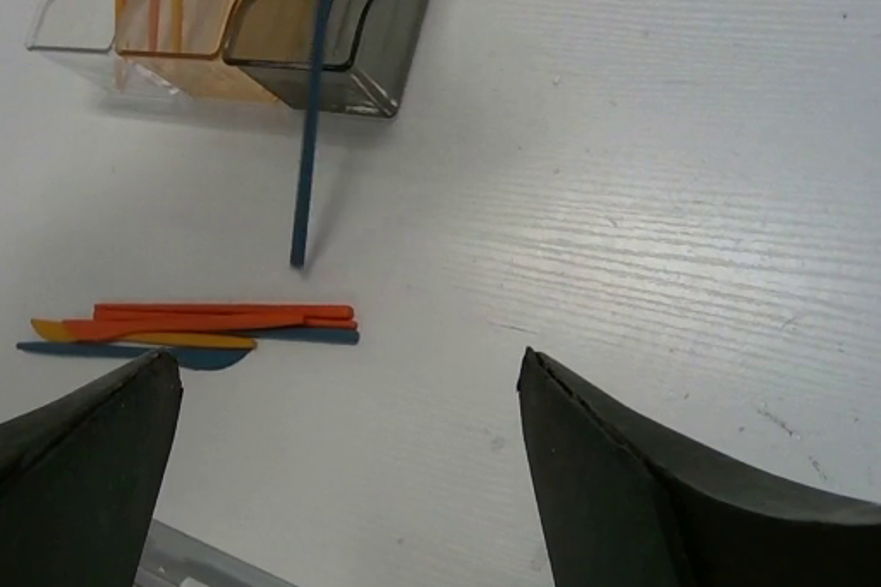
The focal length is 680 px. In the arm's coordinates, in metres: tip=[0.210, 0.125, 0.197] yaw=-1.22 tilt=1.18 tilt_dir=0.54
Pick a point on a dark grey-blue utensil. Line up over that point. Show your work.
Dark grey-blue utensil: pixel (313, 95)
Spot straight below the gripper: (527, 419)
Gap right in the image ≈ -0.100 m
Gap up in the image ≈ 0.172 m
Image right, in the arm's axes = (cos(yaw), sin(yaw)) = (cos(-1.22), sin(-1.22)) = (0.344, -0.939)
Image up, in the arm's axes = (-sin(yaw), cos(yaw)) = (0.939, 0.344)
Move = gap right × image right + gap up × image up = -0.100 × (0.344, -0.939) + 0.172 × (0.939, 0.344) = (0.127, 0.153) m
Target = tip + move = (0.210, 0.125) + (0.127, 0.153) = (0.337, 0.278) m
Distance to move = √(0.127² + 0.153²) = 0.199 m
Lined up before the move (within 0.02 m)? 0.199 ≥ 0.02, so no
